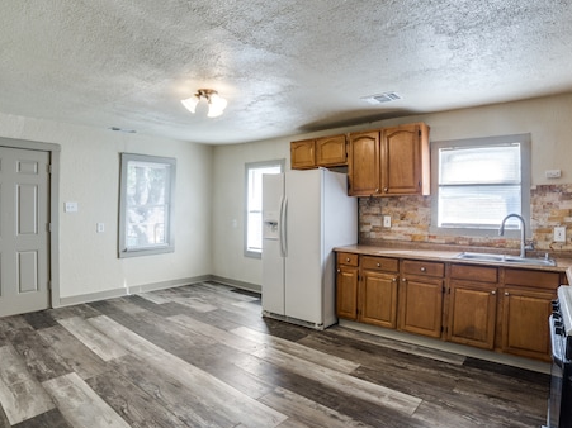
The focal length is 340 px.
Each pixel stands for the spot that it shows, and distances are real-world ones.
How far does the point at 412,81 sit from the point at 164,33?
6.41ft

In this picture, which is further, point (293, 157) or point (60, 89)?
point (293, 157)

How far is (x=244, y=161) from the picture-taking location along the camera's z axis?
5.87 meters

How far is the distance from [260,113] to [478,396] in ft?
11.2

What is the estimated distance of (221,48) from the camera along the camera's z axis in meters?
2.42

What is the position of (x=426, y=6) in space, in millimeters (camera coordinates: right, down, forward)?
(771, -1131, 1792)

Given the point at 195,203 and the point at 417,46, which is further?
the point at 195,203

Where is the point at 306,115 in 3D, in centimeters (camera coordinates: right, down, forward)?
(26, -117, 404)

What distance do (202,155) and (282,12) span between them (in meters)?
4.55

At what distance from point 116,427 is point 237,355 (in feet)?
3.82

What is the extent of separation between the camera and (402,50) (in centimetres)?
230

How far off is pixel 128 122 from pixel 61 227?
1661mm

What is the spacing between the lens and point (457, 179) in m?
3.58

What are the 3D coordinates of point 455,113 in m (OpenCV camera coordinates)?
(1.86, -1.10, 3.57)

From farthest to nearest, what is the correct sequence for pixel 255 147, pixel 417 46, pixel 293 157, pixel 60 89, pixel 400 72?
pixel 255 147 → pixel 293 157 → pixel 60 89 → pixel 400 72 → pixel 417 46

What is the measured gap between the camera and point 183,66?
108 inches

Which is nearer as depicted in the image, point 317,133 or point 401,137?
point 401,137

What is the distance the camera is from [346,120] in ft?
13.9

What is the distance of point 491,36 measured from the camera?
6.70 ft

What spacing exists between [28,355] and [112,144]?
296cm

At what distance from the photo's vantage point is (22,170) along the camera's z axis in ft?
14.9

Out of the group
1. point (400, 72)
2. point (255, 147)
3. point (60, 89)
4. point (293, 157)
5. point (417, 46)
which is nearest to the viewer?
point (417, 46)

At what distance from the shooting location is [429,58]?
2.41 m
